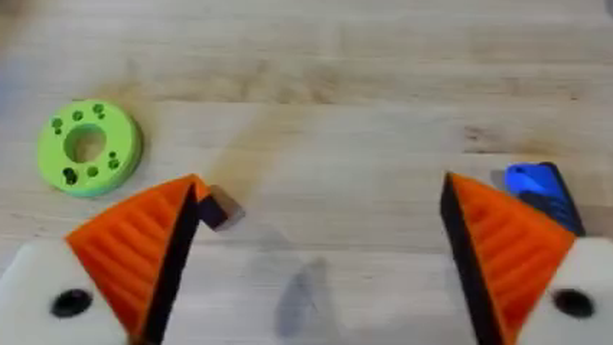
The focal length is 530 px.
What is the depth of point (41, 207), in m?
0.474
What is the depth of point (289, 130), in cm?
49.1
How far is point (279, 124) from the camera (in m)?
0.493
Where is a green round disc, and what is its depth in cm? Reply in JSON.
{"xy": [93, 117], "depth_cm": 48.0}
